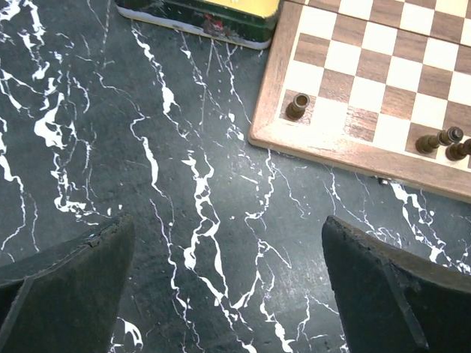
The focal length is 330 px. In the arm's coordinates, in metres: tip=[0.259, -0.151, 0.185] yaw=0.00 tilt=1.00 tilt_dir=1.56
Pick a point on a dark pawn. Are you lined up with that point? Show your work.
Dark pawn: at (449, 136)
Spot straight below the gripper: (226, 222)
Error right in the image ≈ 0.179 m
Error up in the image ≈ 0.068 m
Image right, in the arm's axes = (cos(yaw), sin(yaw)) = (cos(0.00), sin(0.00)) = (1.000, 0.000)
Image up, in the arm's axes = (-sin(yaw), cos(yaw)) = (0.000, 1.000)
Move = error right × image right + error up × image up = 0.179 × (1.000, 0.000) + 0.068 × (0.000, 1.000) = (0.179, 0.068) m
New position = tip + move = (0.259, -0.151) + (0.179, 0.068) = (0.438, -0.083) m
Length of the move = √(0.179² + 0.068²) = 0.191 m
Lined up (within 0.02 m)? 0.191 ≥ 0.02, so no
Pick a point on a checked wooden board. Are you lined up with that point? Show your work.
Checked wooden board: at (400, 80)
Spot straight below the gripper: (226, 222)
Error right in the image ≈ 0.166 m
Error up in the image ≈ 0.135 m
Image right, in the arm's axes = (cos(yaw), sin(yaw)) = (cos(0.00), sin(0.00)) = (1.000, 0.000)
Image up, in the arm's axes = (-sin(yaw), cos(yaw)) = (0.000, 1.000)
Move = error right × image right + error up × image up = 0.166 × (1.000, 0.000) + 0.135 × (0.000, 1.000) = (0.166, 0.135) m
New position = tip + move = (0.259, -0.151) + (0.166, 0.135) = (0.425, -0.016) m
Length of the move = √(0.166² + 0.135²) = 0.214 m
Lined up (within 0.02 m)? 0.214 ≥ 0.02, so no
